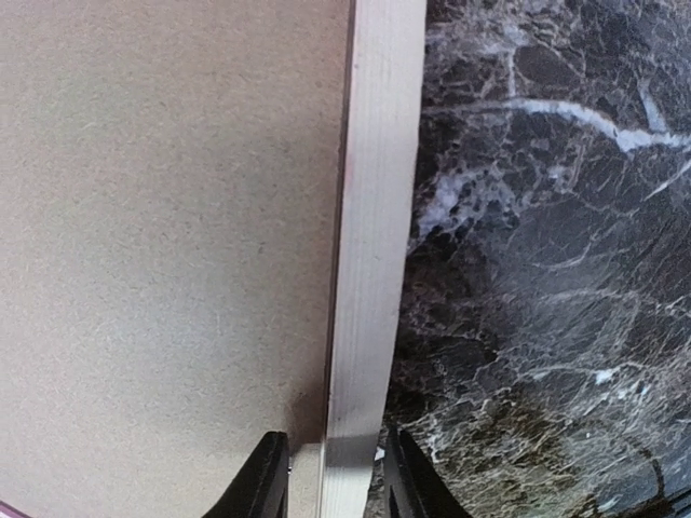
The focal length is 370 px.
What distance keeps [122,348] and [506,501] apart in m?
0.167

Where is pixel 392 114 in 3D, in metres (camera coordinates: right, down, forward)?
(0.013, -0.034, 0.082)

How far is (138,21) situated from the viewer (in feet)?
0.253

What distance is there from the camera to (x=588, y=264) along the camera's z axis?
0.319 ft

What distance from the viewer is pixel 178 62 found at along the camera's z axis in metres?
0.081

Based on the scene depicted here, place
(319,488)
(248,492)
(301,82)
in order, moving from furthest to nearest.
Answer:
1. (319,488)
2. (301,82)
3. (248,492)

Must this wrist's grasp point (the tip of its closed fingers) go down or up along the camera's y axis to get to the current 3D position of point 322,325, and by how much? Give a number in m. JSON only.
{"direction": "up", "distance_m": 0.034}

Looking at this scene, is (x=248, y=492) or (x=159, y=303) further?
(x=159, y=303)

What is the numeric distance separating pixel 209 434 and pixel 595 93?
0.161 metres

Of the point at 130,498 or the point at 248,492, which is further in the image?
the point at 130,498

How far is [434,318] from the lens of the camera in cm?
10.3

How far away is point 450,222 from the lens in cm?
9.5

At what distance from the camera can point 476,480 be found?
124 millimetres

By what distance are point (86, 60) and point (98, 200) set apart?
0.042 meters

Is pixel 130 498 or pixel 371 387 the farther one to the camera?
pixel 130 498

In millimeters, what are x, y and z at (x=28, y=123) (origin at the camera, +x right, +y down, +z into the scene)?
(-96, -42, 82)

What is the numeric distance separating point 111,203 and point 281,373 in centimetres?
6.9

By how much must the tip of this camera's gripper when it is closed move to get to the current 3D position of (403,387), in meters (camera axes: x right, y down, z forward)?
(0.021, -0.012, 0.016)

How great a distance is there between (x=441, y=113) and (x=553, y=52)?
0.040 m

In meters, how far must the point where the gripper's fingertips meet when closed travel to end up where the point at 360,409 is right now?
0.013

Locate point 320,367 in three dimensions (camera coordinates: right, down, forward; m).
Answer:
(-0.004, 0.031, 0.103)

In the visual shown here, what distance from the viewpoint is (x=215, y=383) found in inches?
4.10

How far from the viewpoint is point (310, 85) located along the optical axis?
8.4 centimetres

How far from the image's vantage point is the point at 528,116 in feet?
0.281

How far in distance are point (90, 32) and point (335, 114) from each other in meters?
0.078

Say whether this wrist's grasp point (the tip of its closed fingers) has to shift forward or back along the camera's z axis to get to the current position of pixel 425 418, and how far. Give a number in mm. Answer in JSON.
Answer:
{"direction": "forward", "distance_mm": 20}

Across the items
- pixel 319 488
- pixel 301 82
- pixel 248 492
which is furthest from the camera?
pixel 319 488
